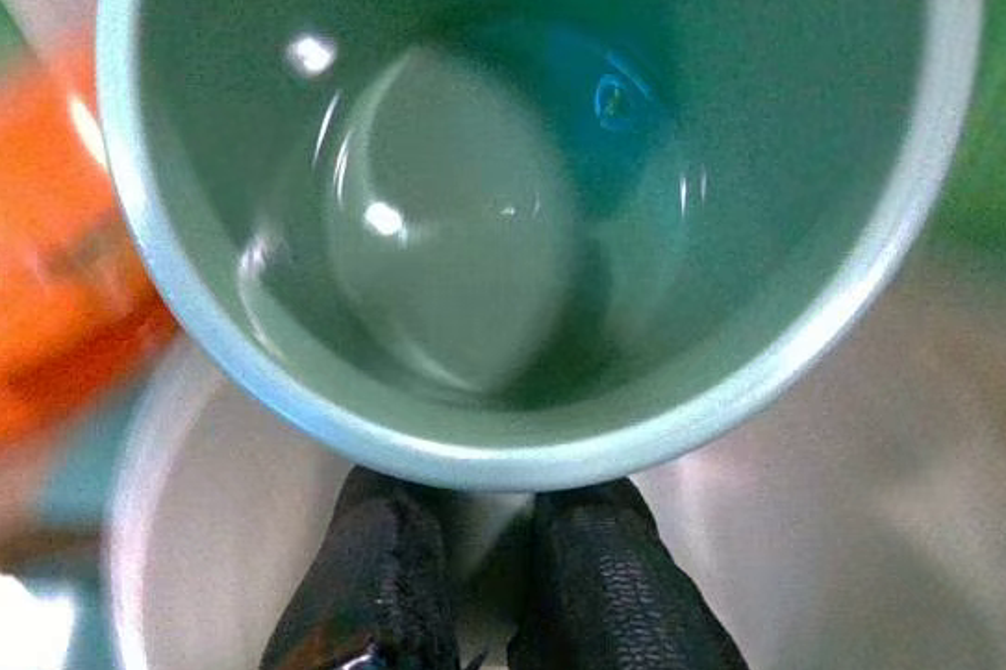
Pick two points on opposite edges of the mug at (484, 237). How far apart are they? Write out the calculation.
Physical span ≈ 6.8 cm
Endpoints: (138, 237), (914, 237)
Span in the image = 914 - 138 = 776 px
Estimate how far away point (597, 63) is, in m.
0.11
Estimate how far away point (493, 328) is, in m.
0.12
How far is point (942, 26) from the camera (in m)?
0.06
